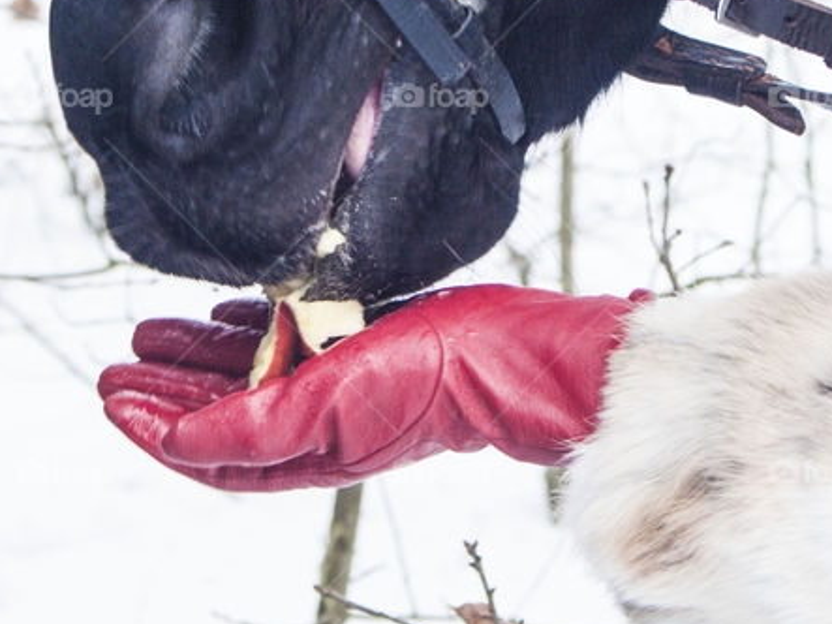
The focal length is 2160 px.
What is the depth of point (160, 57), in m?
0.782
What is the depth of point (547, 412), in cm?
73.0
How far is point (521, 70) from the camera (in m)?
0.848
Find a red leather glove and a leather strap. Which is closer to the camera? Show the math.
Red leather glove: at (372, 388), depth ~ 73.0 cm
Leather strap: at (829, 31), depth ~ 84.4 cm
Depths: 73.0 < 84.4
Closer to the camera: red leather glove
